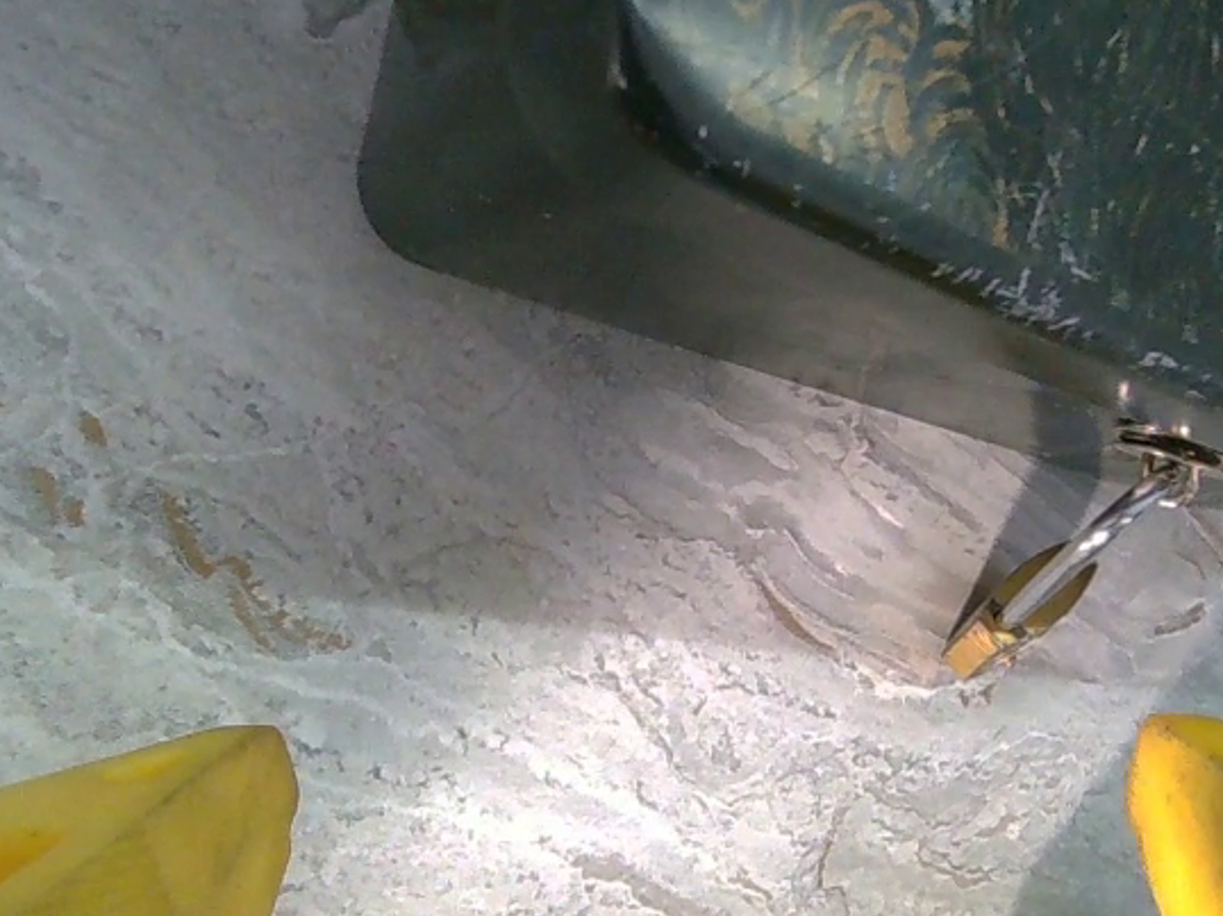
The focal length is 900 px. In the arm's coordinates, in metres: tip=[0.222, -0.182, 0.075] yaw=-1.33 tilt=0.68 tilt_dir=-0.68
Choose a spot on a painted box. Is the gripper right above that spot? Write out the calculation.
Painted box: pixel (1046, 94)
Going straight down, the gripper lands at: (499, 633)
Offset right in the image ≈ 0.020 m
Offset up in the image ≈ 0.065 m
Image right, in the arm's axes = (cos(yaw), sin(yaw)) = (cos(-1.33), sin(-1.33)) = (0.238, -0.971)
Image up, in the arm's axes = (-sin(yaw), cos(yaw)) = (0.971, 0.238)
Move = offset right × image right + offset up × image up = 0.020 × (0.238, -0.971) + 0.065 × (0.971, 0.238) = (0.068, -0.004) m
Goal = tip + move = (0.222, -0.182) + (0.068, -0.004) = (0.290, -0.186) m
Distance to move = √(0.068² + (-0.004)²) = 0.068 m
Lined up (within 0.02 m)? 0.068 ≥ 0.02, so no
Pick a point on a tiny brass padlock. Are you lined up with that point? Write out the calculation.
Tiny brass padlock: pixel (1021, 612)
Going straight down, the gripper lands at: (499, 633)
Offset right in the image ≈ 0.091 m
Offset up in the image ≈ -0.003 m
Image right, in the arm's axes = (cos(yaw), sin(yaw)) = (cos(-1.33), sin(-1.33)) = (0.238, -0.971)
Image up, in the arm's axes = (-sin(yaw), cos(yaw)) = (0.971, 0.238)
Move = offset right × image right + offset up × image up = 0.091 × (0.238, -0.971) + (-0.003) × (0.971, 0.238) = (0.019, -0.089) m
Goal = tip + move = (0.222, -0.182) + (0.019, -0.089) = (0.241, -0.271) m
Distance to move = √(0.019² + (-0.089)²) = 0.091 m
Lined up (within 0.02 m)? 0.091 ≥ 0.02, so no
